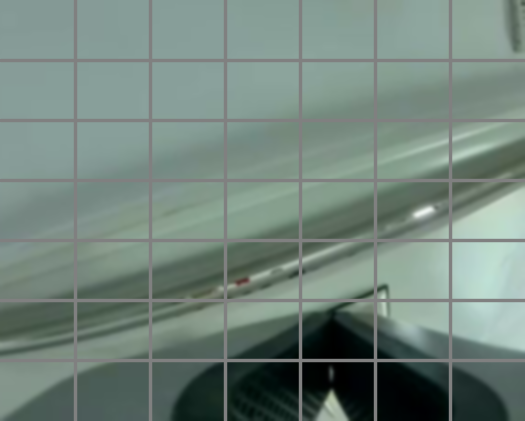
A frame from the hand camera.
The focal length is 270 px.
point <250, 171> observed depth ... 28.2 cm
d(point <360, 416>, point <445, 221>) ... 31.2 cm
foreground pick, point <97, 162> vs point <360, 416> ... point <360, 416>
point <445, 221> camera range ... 31.7 cm
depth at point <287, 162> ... 28.2 cm
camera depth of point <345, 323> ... 9.3 cm
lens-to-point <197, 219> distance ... 29.3 cm
